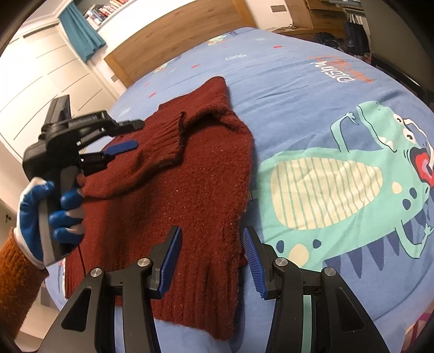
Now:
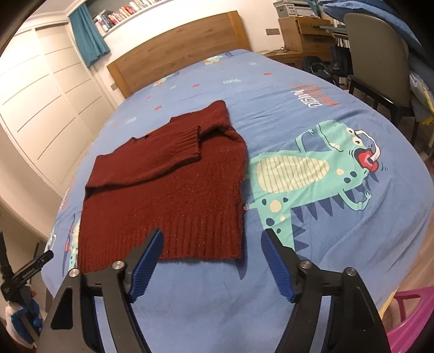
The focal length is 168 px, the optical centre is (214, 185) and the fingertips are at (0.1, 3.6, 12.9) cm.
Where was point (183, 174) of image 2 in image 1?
[159, 188]
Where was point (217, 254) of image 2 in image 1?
[199, 324]
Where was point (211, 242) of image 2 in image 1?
[191, 307]
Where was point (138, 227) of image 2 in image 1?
[110, 258]
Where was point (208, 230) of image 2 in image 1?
[187, 288]
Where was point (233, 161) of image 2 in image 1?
[230, 169]
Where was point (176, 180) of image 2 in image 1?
[151, 197]
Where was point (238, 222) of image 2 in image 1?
[231, 285]
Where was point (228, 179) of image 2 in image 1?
[221, 201]
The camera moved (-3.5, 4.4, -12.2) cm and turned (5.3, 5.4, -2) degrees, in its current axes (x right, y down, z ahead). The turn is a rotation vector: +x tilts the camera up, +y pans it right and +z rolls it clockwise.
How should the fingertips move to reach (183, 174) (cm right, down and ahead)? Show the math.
Match in image 1: (159, 188)
Lens distortion: small
Corrected for the turn = (159, 188) rotated by (-5.3, -5.4, 2) degrees = (140, 202)
Shift in x = 140 - 183 = -43 px
Pixels from centre = 140 - 214 = -74 px
Depth = (focal length · move right - pixels from centre · move ahead) / shift = (168 · (-3.5) - (-74) · (-12.2)) / (-43) = (-588 - 902.8) / (-43) = -1490.8 / (-43) = 34.7 cm
Right of the camera = (x - centre x) · depth / focal length = (183 - 214) · 34.7 / 168 = -6.4 cm
Down from the camera = (y - centre y) · depth / focal length = (174 - 185) · 34.7 / 168 = -2.3 cm
Offset = (right, down, depth) - fingertips = (-6.4, -2.3, 34.7) - (0.1, 3.6, 12.9) = (-6.5, -5.9, 21.8) cm
Between the fingers? no
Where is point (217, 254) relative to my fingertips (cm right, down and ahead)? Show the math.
Match in image 1: (199, 324)
Lens distortion: too large to triangulate
Depth ≈ 22.7 cm
Right of the camera ≈ 0.5 cm
Down from the camera ≈ 9.8 cm
Offset = (right, down, depth) - fingertips = (0.5, 9.8, 22.7) - (0.1, 3.6, 12.9) = (0.4, 6.2, 9.8) cm
Between the fingers? no
